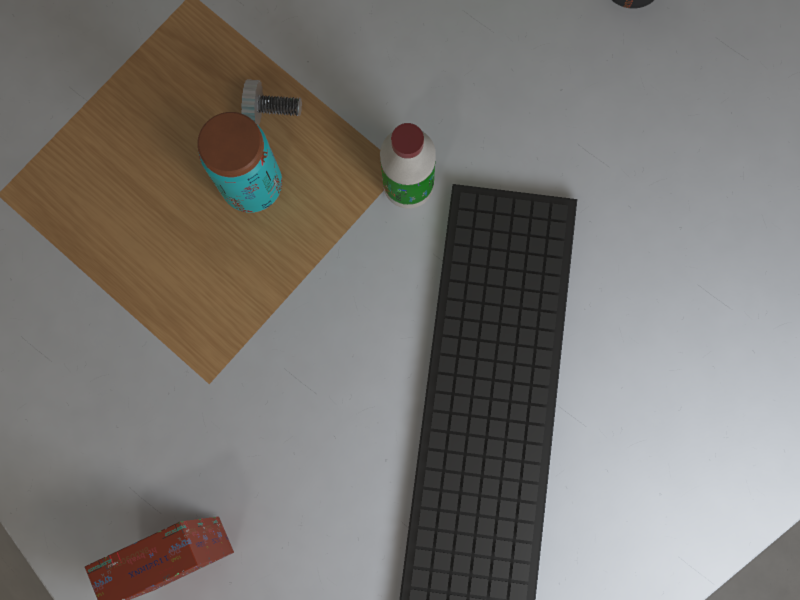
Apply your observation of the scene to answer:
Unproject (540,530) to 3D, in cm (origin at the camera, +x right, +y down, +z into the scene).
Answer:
(13.6, 22.4, 98.9)

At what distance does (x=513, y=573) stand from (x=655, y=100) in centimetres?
51.3

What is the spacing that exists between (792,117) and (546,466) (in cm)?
45.5

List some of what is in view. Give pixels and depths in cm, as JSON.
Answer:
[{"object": "jar", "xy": [239, 161], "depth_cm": 93.9}, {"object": "box", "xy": [159, 559], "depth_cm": 83.5}]

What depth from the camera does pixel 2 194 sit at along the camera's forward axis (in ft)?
3.52

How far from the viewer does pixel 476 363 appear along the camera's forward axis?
3.346 ft

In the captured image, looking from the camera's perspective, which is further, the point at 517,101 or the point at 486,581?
the point at 517,101

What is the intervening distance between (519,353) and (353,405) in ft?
0.57

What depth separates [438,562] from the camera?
0.98 m

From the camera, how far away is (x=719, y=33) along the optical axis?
1.10 metres

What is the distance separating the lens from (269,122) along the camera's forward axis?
1084 millimetres

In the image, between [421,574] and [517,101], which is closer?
[421,574]

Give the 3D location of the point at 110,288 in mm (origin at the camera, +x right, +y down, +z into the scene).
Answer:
(-300, -12, 1054)

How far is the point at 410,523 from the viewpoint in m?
0.99

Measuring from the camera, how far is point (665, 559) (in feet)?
3.27

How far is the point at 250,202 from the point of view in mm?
1025

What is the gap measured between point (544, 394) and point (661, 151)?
290 millimetres

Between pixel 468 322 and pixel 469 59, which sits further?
pixel 469 59
